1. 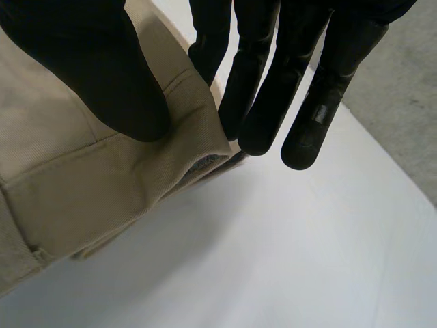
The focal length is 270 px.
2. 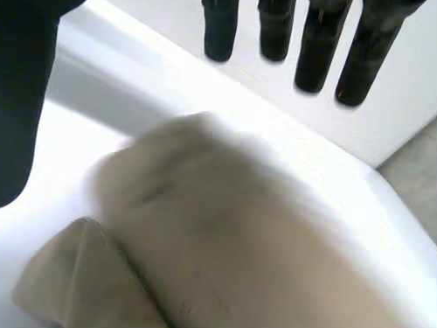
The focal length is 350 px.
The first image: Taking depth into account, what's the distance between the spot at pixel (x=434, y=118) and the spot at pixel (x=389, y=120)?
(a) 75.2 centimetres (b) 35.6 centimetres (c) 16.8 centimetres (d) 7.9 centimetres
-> (d) 7.9 centimetres
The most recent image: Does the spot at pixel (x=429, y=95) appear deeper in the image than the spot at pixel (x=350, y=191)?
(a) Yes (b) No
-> (a) Yes
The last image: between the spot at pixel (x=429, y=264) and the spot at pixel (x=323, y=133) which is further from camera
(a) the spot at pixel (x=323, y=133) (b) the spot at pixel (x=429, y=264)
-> (a) the spot at pixel (x=323, y=133)
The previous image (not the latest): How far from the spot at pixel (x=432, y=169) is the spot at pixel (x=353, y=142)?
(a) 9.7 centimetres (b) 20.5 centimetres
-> (b) 20.5 centimetres
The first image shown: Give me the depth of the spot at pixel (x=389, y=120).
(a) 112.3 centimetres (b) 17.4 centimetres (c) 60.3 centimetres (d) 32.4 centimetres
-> (c) 60.3 centimetres
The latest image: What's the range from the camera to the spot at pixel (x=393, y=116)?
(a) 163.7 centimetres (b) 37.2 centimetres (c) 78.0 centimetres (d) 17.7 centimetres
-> (c) 78.0 centimetres
